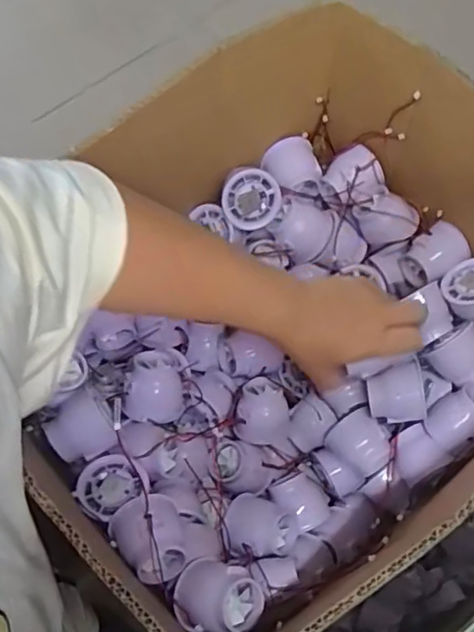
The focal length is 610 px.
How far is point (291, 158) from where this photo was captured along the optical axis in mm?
649

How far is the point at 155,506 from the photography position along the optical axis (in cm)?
45.7

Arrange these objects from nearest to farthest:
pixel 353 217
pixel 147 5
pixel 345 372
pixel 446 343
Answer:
pixel 345 372 → pixel 446 343 → pixel 353 217 → pixel 147 5

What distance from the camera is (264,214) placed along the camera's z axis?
0.630 m

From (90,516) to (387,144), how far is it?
1.457 feet

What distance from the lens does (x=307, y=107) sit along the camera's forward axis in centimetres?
63.9

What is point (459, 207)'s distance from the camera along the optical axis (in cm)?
60.0

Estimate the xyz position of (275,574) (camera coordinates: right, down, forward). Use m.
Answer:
(0.032, 0.216, 0.480)

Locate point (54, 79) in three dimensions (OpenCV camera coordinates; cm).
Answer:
(-53.7, -68.2, 192.5)

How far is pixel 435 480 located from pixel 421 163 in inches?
11.95

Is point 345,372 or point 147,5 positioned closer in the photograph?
point 345,372

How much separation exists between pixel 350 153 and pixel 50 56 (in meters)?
1.556

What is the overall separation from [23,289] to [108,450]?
0.207 m

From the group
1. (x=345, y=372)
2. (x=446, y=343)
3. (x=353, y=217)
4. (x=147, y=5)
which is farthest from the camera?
(x=147, y=5)

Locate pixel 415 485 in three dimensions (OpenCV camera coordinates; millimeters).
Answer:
(169, 162, 553)

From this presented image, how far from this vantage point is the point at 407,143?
60.4cm

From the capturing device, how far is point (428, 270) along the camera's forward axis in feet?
2.049

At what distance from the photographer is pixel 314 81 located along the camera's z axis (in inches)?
24.07

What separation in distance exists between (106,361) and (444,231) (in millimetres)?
364

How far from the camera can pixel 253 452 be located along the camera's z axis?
0.588 metres

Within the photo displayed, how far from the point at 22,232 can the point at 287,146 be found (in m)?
0.366

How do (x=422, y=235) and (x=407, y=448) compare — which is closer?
(x=407, y=448)

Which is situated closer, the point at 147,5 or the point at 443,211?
the point at 443,211
